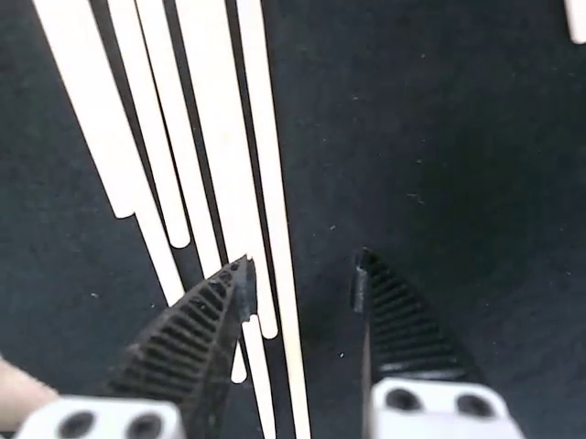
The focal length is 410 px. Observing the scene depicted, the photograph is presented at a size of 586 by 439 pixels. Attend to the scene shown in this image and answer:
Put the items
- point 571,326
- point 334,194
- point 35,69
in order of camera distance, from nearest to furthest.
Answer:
1. point 35,69
2. point 334,194
3. point 571,326

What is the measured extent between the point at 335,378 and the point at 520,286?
0.078 metres

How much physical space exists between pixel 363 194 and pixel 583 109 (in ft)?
0.244

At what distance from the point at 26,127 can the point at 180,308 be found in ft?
0.204

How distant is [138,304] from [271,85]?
0.265ft

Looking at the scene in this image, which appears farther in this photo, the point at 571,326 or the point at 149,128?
the point at 571,326

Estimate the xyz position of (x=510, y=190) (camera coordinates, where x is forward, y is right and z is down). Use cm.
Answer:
(13.9, 7.4, -0.8)

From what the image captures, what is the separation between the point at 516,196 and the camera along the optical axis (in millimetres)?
140

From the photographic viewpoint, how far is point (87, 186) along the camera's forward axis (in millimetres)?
118

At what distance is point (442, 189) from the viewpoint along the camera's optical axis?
135 millimetres

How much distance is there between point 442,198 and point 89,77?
10.9 centimetres

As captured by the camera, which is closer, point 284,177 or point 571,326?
point 284,177

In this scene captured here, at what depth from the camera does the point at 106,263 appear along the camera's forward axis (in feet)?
0.420

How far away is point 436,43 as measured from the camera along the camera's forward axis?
0.116 meters

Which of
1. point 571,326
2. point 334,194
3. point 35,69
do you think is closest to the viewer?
point 35,69

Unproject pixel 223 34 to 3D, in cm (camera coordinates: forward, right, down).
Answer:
(10.6, -1.6, -4.5)

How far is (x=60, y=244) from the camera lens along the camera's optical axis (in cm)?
12.4

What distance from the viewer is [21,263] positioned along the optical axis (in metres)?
0.124

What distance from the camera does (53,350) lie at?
5.41 inches

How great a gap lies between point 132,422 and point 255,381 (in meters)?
0.089

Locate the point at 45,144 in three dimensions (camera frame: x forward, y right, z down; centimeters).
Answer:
(11.1, -6.4, -1.9)

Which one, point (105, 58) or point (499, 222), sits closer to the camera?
point (105, 58)

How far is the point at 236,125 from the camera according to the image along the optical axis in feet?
0.379
